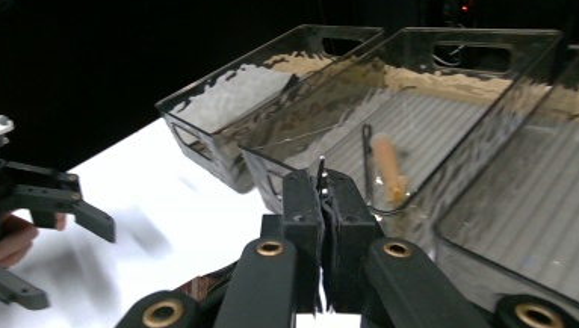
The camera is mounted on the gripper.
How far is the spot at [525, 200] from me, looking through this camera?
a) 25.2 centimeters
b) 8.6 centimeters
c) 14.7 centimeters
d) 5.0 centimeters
a
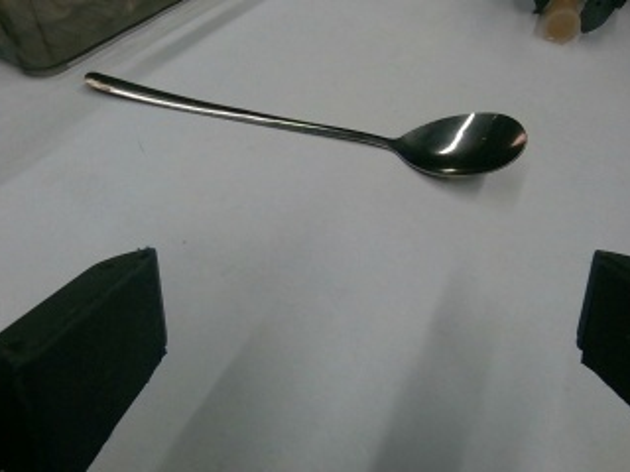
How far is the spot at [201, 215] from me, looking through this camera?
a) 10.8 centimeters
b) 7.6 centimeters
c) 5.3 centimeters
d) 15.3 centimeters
d
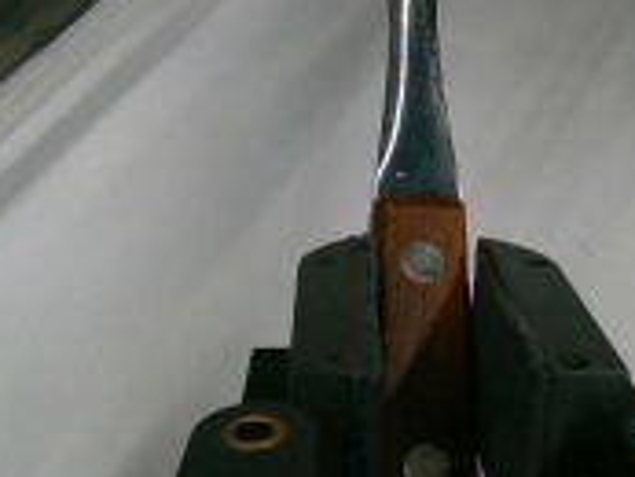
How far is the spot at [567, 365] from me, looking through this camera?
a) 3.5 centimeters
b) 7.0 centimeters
b
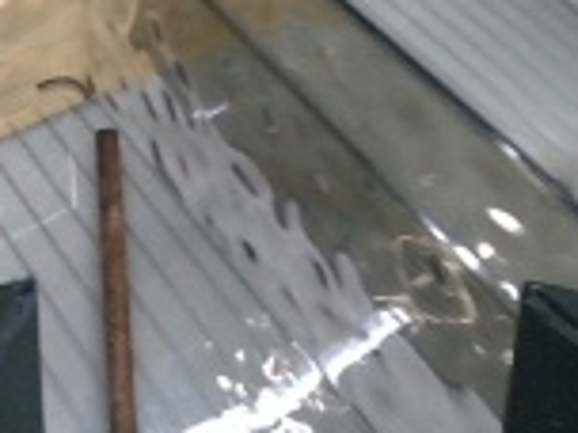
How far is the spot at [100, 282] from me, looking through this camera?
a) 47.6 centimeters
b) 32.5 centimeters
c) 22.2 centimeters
c
